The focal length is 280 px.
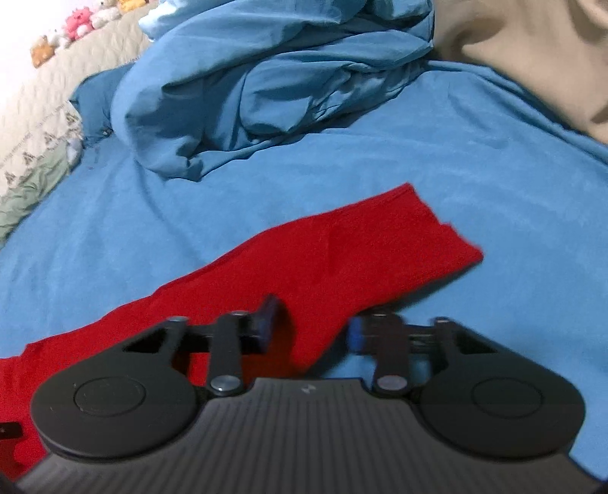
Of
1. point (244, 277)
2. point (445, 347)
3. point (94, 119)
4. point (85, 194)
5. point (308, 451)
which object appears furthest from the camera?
point (94, 119)

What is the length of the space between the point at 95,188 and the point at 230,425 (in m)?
0.53

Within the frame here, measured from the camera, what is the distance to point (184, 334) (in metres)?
0.08

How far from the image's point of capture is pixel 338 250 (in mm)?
134

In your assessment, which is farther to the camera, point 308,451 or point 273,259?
point 273,259

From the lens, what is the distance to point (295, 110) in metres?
0.24

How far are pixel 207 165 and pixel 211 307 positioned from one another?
16.0cm

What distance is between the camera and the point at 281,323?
0.392 feet

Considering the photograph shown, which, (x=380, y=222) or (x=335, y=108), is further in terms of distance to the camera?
(x=335, y=108)

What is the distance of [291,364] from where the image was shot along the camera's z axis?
0.355ft

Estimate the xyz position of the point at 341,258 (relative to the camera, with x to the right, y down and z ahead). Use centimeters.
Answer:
(1.6, 0.9, 13.1)

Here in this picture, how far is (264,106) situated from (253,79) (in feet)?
0.09

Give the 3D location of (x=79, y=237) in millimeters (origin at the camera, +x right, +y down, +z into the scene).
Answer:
(-291, -3, 275)

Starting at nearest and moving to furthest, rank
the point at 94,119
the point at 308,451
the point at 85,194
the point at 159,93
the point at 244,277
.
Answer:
1. the point at 308,451
2. the point at 244,277
3. the point at 159,93
4. the point at 85,194
5. the point at 94,119

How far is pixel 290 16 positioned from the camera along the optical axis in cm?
21.1

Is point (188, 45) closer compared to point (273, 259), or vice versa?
point (273, 259)

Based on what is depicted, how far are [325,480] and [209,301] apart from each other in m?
0.11

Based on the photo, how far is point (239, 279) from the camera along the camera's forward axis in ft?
0.45

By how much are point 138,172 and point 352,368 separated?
1.158 feet

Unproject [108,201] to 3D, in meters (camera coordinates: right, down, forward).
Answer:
(-0.262, -0.050, 0.304)

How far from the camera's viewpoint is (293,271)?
132 mm

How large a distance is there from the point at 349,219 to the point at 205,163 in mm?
167

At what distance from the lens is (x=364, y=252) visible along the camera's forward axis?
12.9cm
